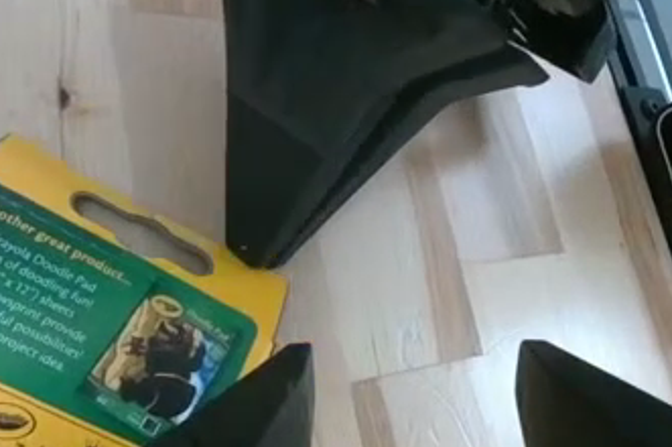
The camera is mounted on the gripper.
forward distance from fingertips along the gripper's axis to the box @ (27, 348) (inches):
0.4
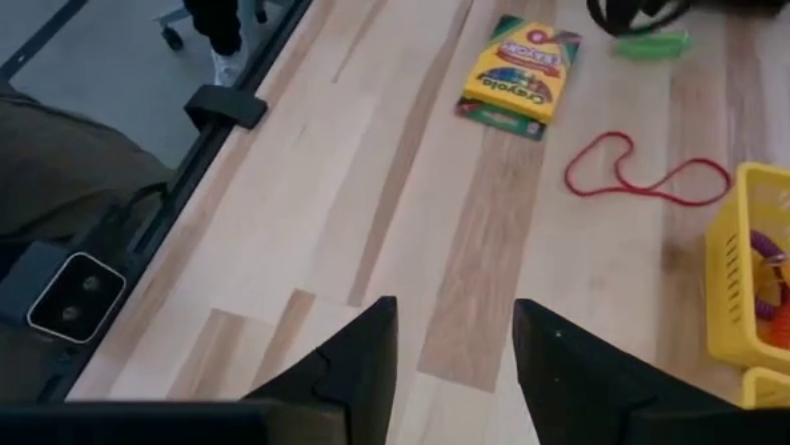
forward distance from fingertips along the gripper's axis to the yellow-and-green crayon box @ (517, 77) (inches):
10.4
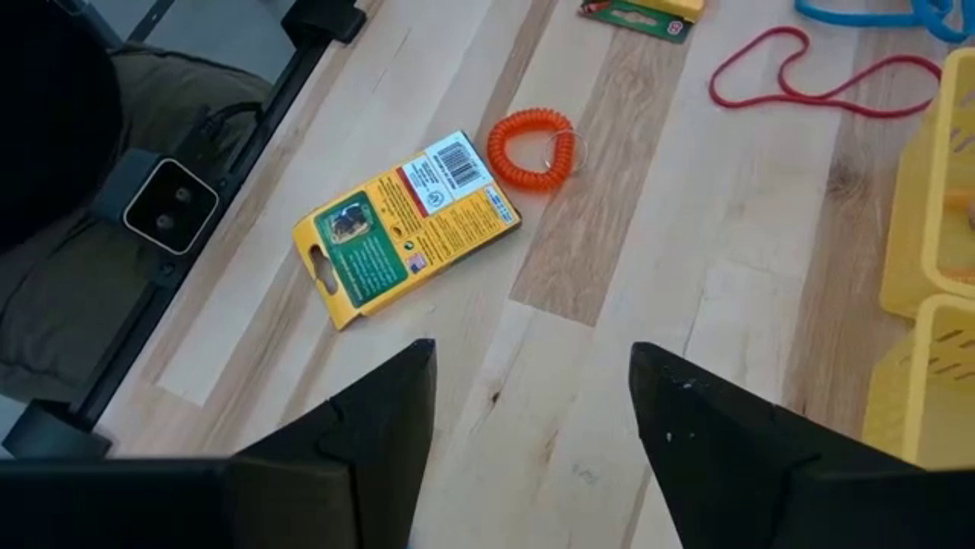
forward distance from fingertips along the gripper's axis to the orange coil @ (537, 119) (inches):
8.1
